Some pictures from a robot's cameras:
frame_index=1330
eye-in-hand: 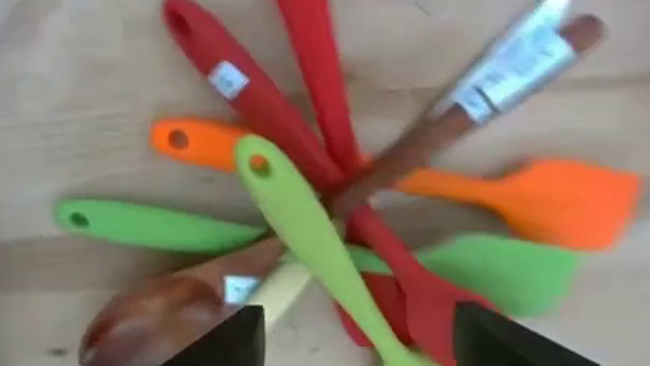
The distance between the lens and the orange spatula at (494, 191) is 22 cm.
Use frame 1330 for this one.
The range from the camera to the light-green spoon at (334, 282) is 20 cm.
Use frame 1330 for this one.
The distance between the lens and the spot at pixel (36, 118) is 19 cm.
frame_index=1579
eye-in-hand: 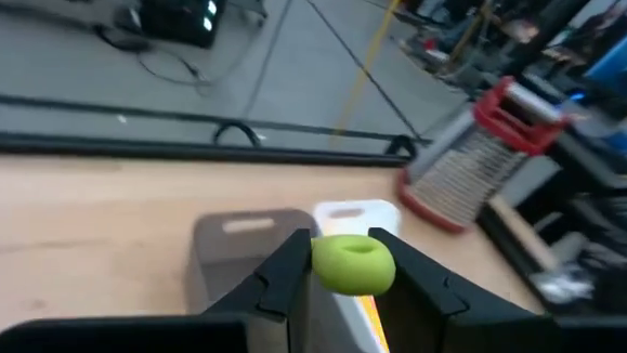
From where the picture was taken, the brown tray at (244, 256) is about 40 cm away.
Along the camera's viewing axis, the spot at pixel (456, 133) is 59 cm out.
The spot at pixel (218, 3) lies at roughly 222 cm from the camera.
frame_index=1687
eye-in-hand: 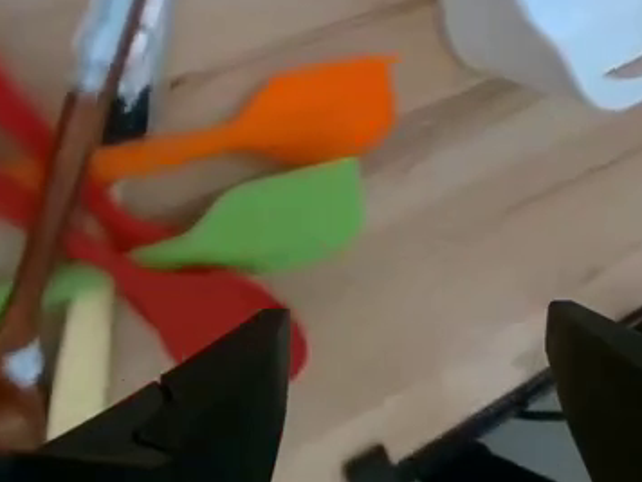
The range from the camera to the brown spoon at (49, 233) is 19 cm.
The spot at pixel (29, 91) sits 20 cm from the camera.
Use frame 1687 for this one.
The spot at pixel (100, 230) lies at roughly 22 cm from the camera.
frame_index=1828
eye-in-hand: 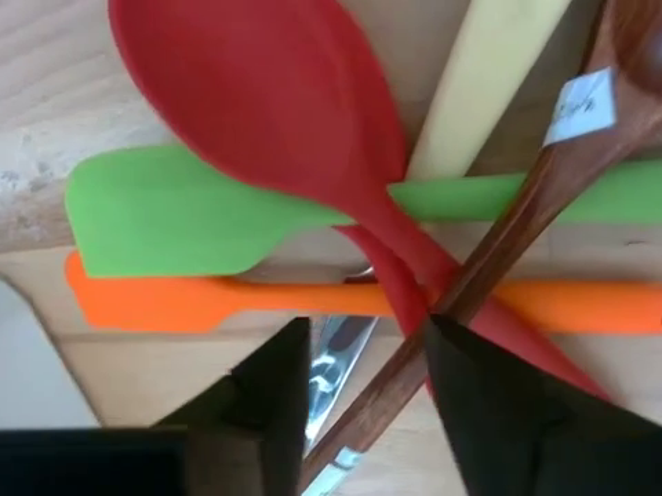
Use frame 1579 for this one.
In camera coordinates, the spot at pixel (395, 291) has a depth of 8 cm.
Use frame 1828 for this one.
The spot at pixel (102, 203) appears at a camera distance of 12 cm.
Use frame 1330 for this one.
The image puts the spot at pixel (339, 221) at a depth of 20 cm.
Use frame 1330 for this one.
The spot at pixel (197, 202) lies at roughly 21 cm from the camera.
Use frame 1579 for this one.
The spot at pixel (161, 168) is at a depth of 44 cm.
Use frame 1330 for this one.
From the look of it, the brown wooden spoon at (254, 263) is 21 cm from the camera.
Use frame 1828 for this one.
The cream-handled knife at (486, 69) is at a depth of 10 cm.
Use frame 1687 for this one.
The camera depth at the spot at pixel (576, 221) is 33 cm.
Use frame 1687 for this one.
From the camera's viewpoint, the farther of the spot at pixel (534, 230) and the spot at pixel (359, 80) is the spot at pixel (534, 230).
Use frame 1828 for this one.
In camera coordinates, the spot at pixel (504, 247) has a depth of 11 cm.
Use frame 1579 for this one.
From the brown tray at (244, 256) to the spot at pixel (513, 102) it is 46 cm.
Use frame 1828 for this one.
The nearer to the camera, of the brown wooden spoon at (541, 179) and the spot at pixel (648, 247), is the brown wooden spoon at (541, 179).
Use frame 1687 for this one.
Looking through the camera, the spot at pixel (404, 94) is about 26 cm away.
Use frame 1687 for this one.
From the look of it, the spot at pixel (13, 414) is 23 cm from the camera.
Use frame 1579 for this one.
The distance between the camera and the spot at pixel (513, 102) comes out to 54 cm.
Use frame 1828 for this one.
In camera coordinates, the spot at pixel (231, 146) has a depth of 11 cm.
